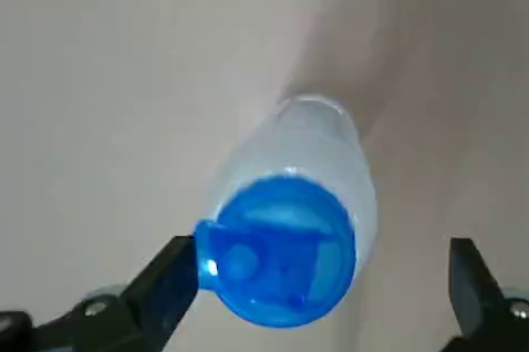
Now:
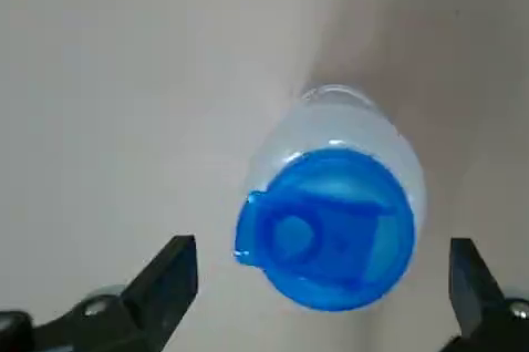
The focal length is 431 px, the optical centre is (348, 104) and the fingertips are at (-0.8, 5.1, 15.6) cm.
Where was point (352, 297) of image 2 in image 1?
[298, 314]
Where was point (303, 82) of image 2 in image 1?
[284, 88]
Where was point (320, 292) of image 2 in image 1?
[268, 311]
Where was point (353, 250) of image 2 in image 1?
[296, 273]
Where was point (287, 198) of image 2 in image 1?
[234, 227]
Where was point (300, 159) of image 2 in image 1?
[250, 187]
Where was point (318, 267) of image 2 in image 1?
[265, 289]
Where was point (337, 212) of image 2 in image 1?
[281, 240]
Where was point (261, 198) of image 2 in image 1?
[211, 227]
